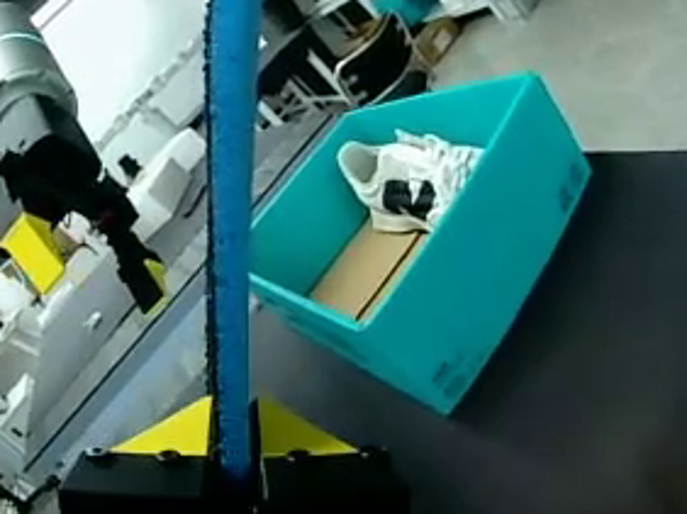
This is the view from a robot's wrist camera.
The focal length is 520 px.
### Depth ordering question: the surface at (93,154) in front of the surface at (522,161) relative to the camera?
Yes

### Please report the distance between the lens and the surface at (113,135). A rough figure will do.
357 cm

### Range to the surface at (546,503)? A rough figure will do.
32 cm

### Give the 3D distance separating the surface at (546,503) and the surface at (159,454). A rough figure will do.
33 cm

